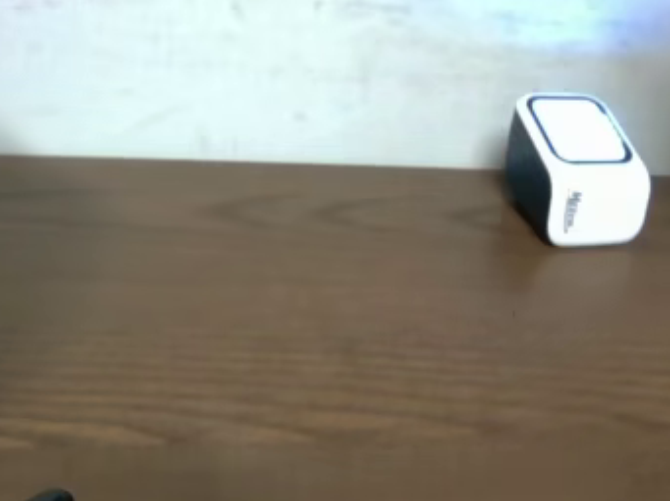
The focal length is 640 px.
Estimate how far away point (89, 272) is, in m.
0.430
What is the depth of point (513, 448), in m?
0.329
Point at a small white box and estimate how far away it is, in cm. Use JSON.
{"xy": [578, 169], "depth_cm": 48.8}
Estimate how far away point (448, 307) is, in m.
0.430
